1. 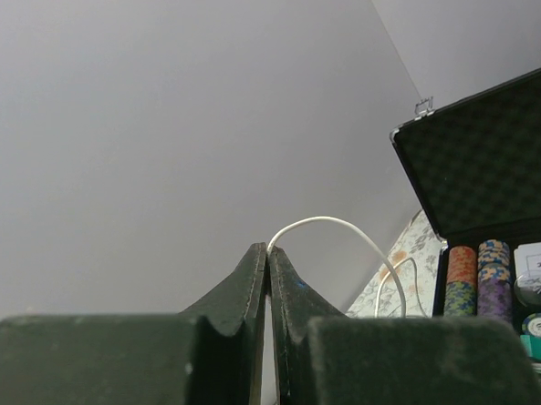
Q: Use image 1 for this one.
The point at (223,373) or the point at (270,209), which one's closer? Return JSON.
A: {"value": "point at (223,373)"}
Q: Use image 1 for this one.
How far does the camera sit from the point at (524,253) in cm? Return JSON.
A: {"value_cm": 48.5}
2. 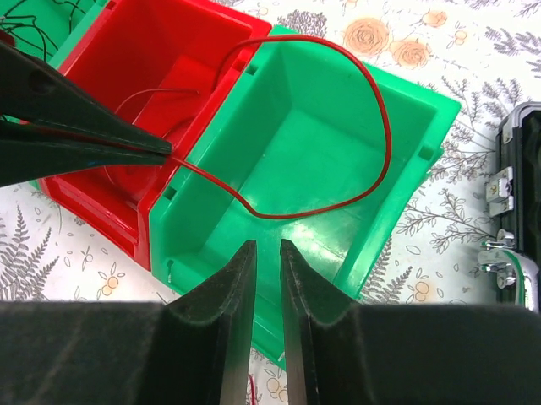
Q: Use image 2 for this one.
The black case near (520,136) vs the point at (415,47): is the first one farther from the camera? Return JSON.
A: {"value": false}
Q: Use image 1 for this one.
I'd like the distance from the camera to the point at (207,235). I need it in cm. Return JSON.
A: {"value_cm": 53.5}
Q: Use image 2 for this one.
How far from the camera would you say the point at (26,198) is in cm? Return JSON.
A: {"value_cm": 30.2}
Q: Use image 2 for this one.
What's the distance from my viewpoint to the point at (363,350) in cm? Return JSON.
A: {"value_cm": 3.1}
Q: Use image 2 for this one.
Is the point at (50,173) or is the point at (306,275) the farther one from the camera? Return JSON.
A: {"value": "point at (50,173)"}
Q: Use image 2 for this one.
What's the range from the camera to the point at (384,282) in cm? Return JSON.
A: {"value_cm": 23.5}
